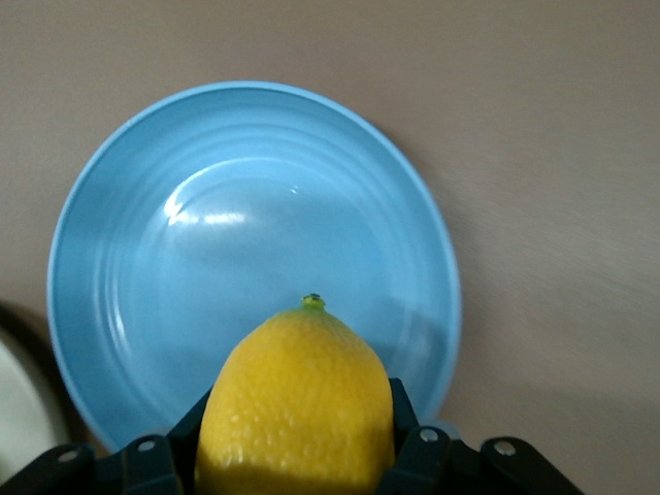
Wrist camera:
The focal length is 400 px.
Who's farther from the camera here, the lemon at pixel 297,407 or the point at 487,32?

the point at 487,32

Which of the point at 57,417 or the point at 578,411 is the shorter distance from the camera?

the point at 578,411

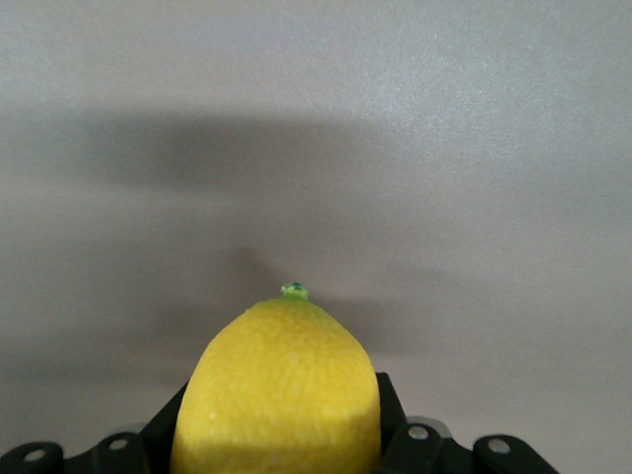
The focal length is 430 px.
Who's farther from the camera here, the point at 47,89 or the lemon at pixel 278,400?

the point at 47,89

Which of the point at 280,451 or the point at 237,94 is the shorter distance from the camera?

the point at 280,451

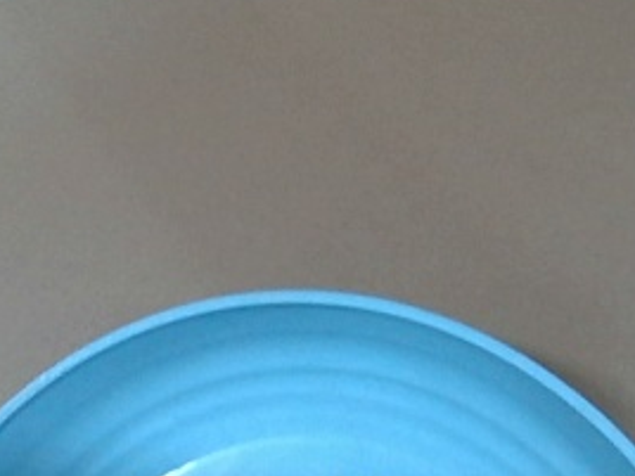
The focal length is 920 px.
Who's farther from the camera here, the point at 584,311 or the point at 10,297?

the point at 10,297

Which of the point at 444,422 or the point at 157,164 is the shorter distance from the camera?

the point at 444,422

